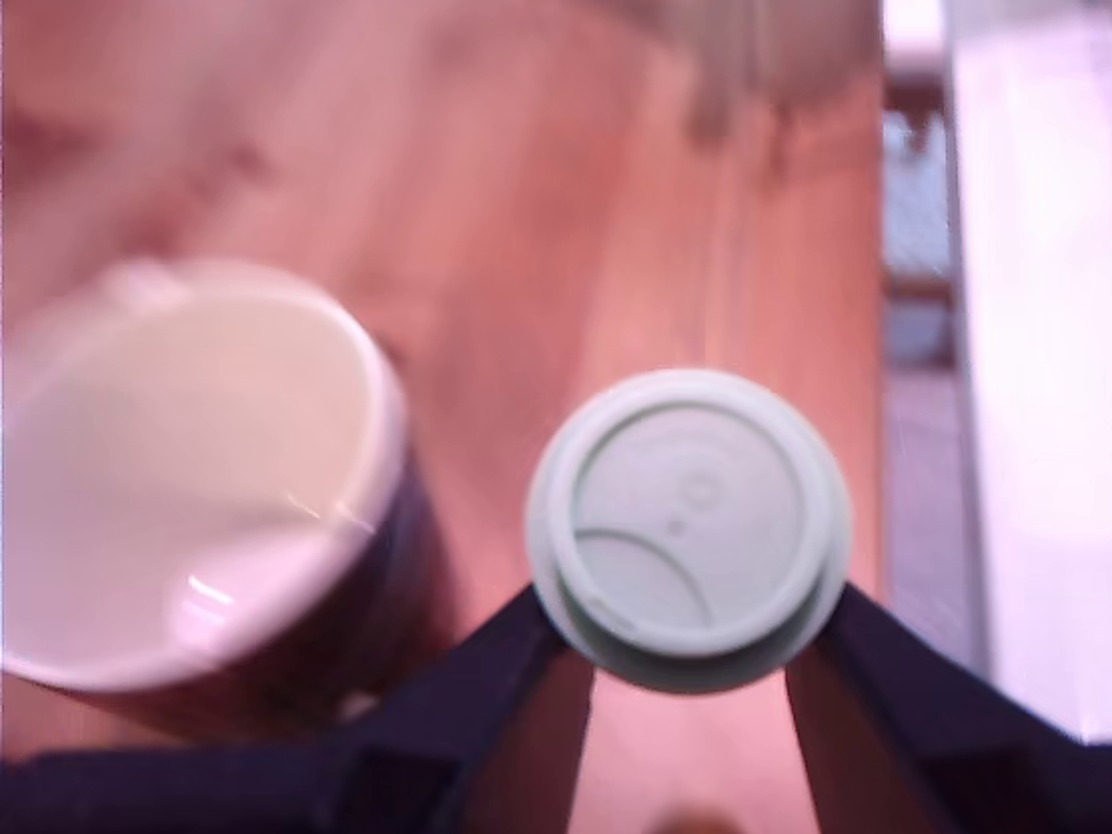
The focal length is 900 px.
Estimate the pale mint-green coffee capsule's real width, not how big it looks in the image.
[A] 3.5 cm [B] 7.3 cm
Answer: A
